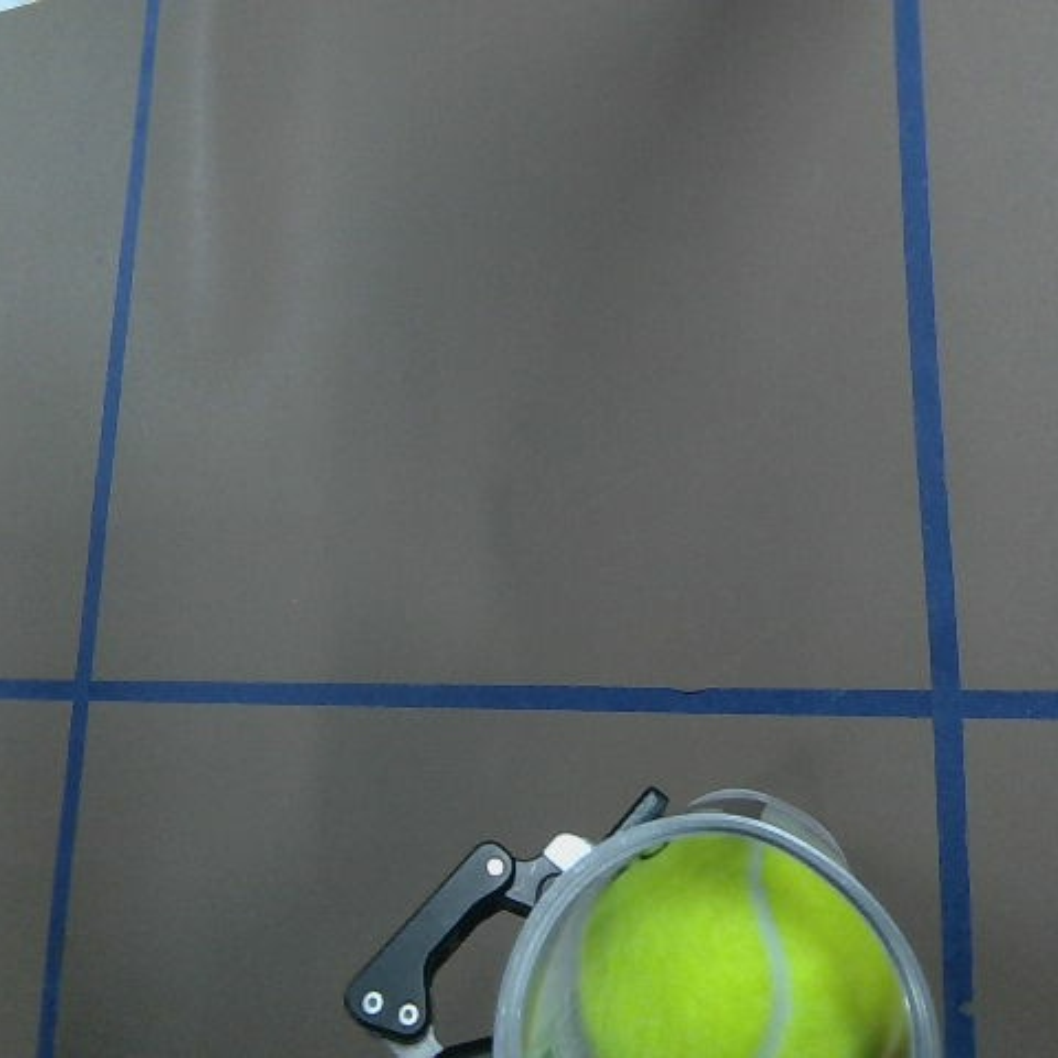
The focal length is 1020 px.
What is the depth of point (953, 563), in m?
0.38
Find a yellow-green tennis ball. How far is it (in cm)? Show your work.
Position in the image: (721, 948)
Edges: (583, 946), (882, 946)
Apparent size = 882 - 583 = 299 px
Real size: about 6.8 cm
Distance from the camera = focal length * real size / apparent size = 1020 * 6.8 / 299 = 23.2 cm
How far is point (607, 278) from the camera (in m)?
0.45
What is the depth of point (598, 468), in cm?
43.2
